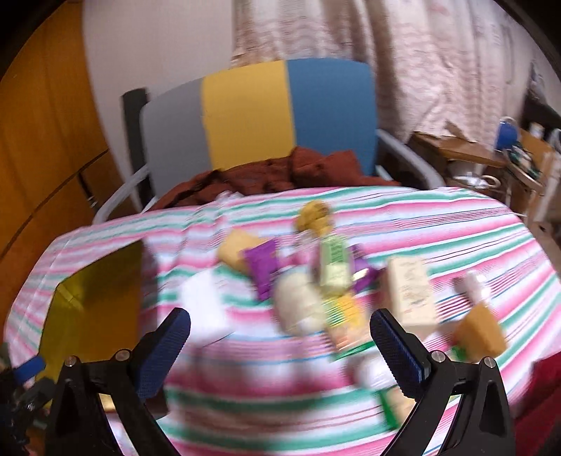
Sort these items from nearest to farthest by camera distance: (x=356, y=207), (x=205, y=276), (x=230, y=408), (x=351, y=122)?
(x=230, y=408), (x=205, y=276), (x=356, y=207), (x=351, y=122)

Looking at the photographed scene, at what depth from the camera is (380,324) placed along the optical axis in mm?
93

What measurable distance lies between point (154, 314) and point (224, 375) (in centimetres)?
13.2

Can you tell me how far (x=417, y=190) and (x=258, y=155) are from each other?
670 millimetres

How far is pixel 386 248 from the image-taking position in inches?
12.29

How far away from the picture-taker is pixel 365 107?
0.73m

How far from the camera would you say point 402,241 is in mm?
318

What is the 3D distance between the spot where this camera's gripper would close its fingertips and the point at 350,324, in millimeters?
123

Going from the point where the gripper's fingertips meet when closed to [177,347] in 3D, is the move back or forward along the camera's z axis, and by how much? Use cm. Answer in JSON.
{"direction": "back", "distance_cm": 4.2}

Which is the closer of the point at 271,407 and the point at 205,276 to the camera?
the point at 271,407

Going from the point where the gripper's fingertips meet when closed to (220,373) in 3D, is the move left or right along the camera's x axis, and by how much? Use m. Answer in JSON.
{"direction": "left", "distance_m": 0.065}

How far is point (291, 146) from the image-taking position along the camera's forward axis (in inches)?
33.10

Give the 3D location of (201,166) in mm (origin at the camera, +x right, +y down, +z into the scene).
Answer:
(-361, -368, 903)

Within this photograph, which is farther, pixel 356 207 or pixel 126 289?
pixel 356 207

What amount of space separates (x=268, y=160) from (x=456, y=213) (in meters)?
0.73

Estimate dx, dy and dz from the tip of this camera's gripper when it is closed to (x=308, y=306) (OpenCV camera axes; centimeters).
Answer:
(2.7, 2.2, 7.4)

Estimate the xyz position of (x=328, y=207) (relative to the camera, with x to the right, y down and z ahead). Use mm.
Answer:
(73, -57, 316)

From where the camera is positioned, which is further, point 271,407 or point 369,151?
point 369,151

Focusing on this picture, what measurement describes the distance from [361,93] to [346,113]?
12.4cm

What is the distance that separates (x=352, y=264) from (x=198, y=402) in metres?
0.25

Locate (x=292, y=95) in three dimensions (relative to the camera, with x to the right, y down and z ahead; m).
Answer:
(0.053, -0.613, 0.728)

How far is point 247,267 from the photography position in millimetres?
262

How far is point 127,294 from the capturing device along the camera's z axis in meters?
0.29

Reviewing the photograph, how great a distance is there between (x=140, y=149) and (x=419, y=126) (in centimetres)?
140.5

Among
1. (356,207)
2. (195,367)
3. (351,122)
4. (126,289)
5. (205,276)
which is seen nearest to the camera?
(195,367)

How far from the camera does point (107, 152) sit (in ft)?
3.36

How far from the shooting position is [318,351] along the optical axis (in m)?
0.21
